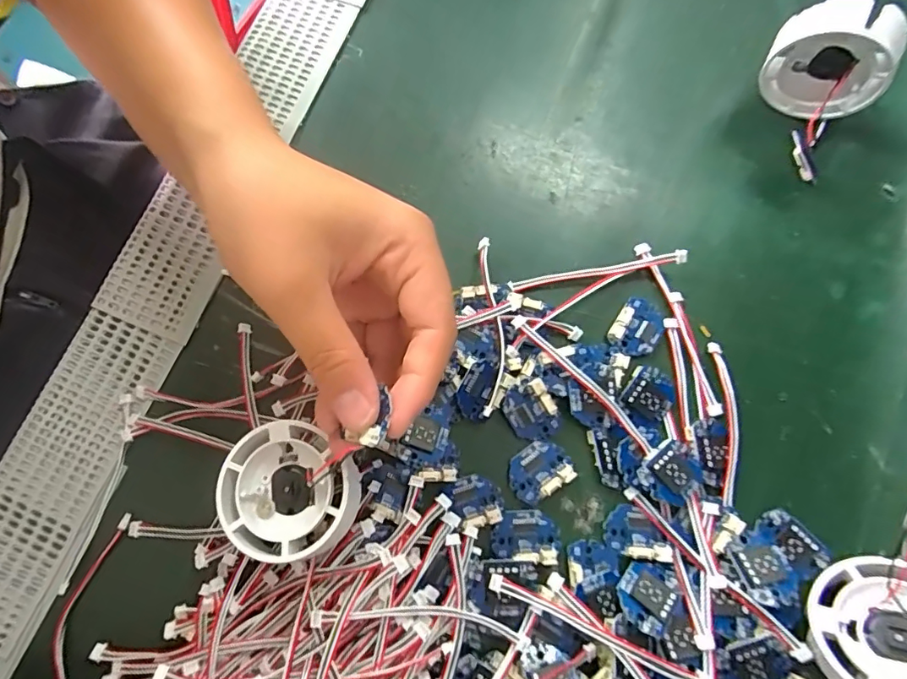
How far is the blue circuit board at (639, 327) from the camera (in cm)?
25.4
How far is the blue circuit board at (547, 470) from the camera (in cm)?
23.6
